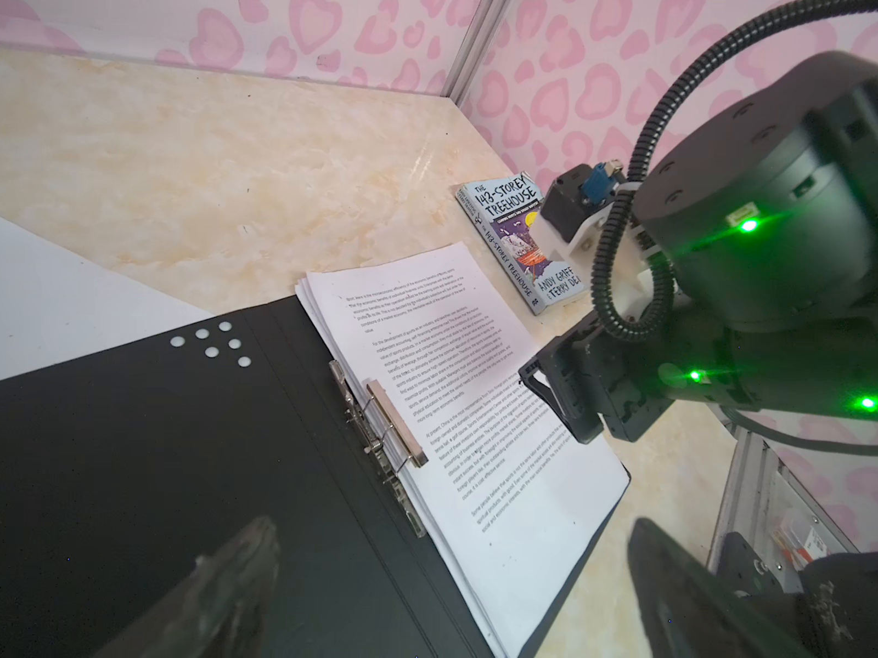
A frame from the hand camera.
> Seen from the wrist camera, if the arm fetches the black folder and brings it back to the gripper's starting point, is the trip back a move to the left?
No
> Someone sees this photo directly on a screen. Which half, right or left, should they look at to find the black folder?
Left
